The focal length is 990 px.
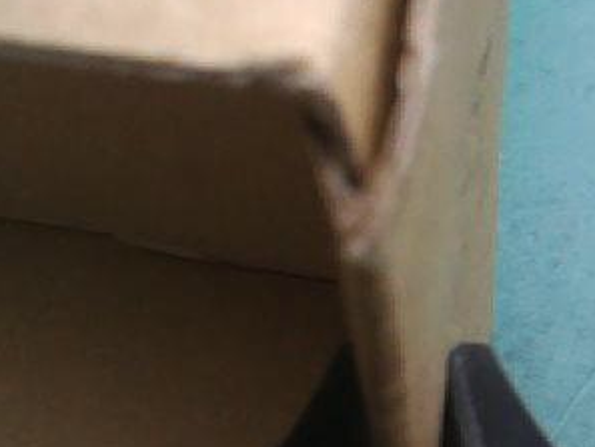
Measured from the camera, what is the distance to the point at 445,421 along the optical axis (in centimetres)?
10.1

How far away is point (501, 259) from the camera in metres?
0.27

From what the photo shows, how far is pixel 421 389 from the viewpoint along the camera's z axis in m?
0.09

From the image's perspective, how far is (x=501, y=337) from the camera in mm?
260

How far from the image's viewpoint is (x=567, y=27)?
305 millimetres

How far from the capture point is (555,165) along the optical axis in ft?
0.92

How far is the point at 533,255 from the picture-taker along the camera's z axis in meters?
0.27
